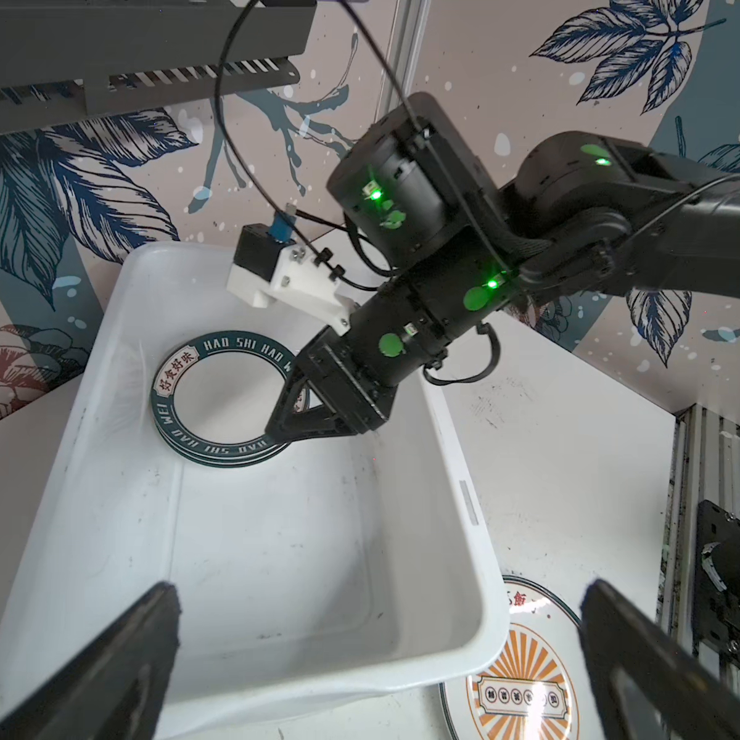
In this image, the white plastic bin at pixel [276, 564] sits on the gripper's left.
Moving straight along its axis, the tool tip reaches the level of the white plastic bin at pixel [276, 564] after 0.23 metres.
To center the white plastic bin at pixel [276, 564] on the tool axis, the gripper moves 0.10 metres to the left and 0.27 metres down.
